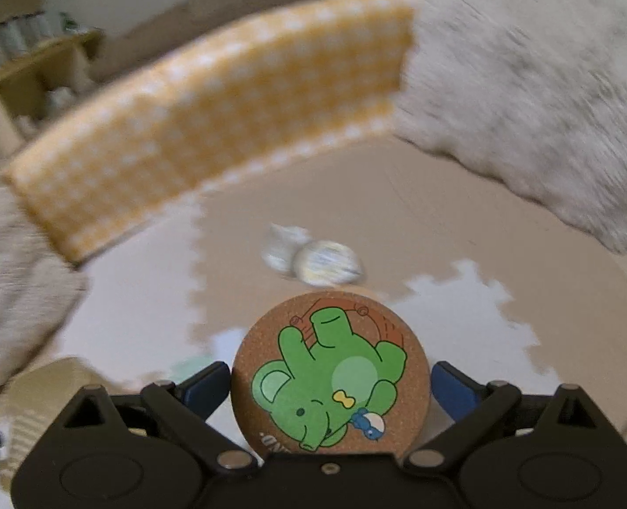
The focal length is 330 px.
Question: Looking at this photo, what's the depth of the cork coaster located at (330, 373)? Round it. Tell me briefly.
Answer: About 12cm.

Question: Which object, the surface at (257, 283) or the surface at (508, 330), has more distance to the camera? Tell me briefly.
Answer: The surface at (257, 283), I'd say.

Question: Under 21cm from the camera, the floor mat located at (437, 208)?
Answer: No.

Question: The surface at (131, 128) — depth? Round it. Tell me briefly.
Answer: Somewhere near 37cm.

Question: Let me know the depth of the surface at (107, 329). Round it. Tell me briefly.
Answer: 37cm from the camera.

Question: Find the depth of the surface at (150, 161). Round it. Tell me briefly.
Answer: The depth is 42cm.

Question: Range to the surface at (528, 309)? Round it. Tell me briefly.
Answer: 23cm or so.

Question: Need depth of the surface at (119, 339) from the camera. Round it. Tell me briefly.
Answer: Depth: 35cm.

